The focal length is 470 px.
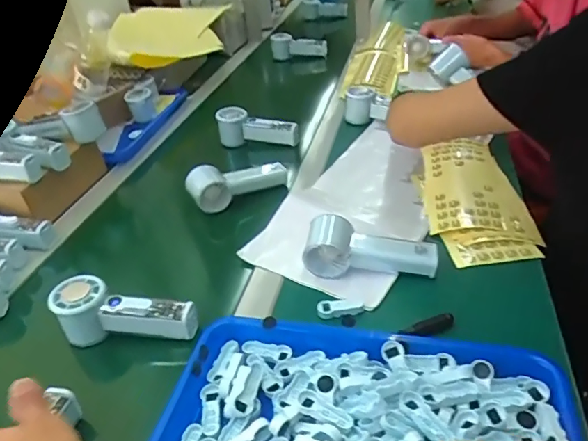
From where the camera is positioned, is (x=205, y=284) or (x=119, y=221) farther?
(x=205, y=284)

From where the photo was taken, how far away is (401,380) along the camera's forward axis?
1.310 feet

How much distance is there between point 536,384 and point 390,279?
0.19 meters

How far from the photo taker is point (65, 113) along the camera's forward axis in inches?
28.36

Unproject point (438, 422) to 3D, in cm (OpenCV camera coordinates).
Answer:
(11.2, 15.7, 36.7)

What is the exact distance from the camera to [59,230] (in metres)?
0.68

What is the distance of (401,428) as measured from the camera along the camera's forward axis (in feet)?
1.21

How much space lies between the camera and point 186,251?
4.307 ft

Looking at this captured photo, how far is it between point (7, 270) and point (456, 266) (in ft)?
1.82

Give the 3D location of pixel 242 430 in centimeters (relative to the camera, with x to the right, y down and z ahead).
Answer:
(-4.3, 17.7, 39.7)

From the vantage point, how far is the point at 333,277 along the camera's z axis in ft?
1.83

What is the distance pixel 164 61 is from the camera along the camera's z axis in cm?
93.5

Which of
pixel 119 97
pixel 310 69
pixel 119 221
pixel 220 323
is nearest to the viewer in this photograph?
pixel 220 323

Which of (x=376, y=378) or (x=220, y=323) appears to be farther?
(x=220, y=323)

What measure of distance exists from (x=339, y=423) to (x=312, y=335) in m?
0.10

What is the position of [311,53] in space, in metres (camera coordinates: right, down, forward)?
(0.043, -0.409, 1.153)

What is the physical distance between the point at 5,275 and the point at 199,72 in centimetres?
67.5

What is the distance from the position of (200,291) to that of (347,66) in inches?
29.68

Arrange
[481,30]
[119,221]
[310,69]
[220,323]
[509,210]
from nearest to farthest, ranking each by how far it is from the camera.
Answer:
1. [220,323]
2. [509,210]
3. [119,221]
4. [481,30]
5. [310,69]

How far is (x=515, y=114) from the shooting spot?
1.564ft

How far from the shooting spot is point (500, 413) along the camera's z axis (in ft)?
1.23

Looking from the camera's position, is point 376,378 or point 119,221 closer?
point 376,378

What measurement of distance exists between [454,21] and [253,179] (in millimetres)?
615
